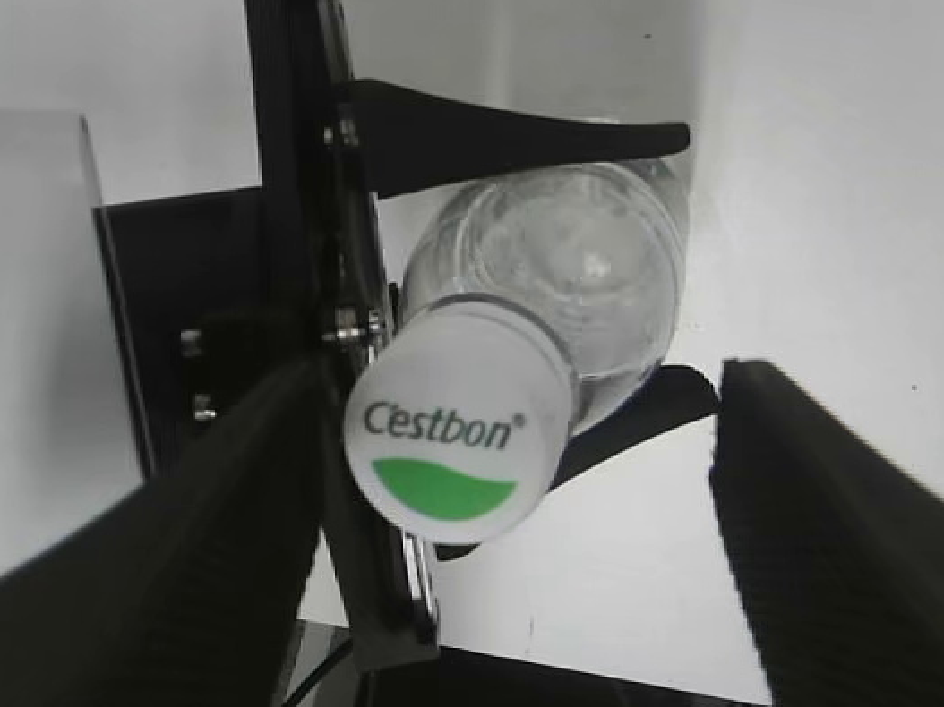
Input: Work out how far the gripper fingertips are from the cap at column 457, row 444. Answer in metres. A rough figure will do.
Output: 0.01 m.
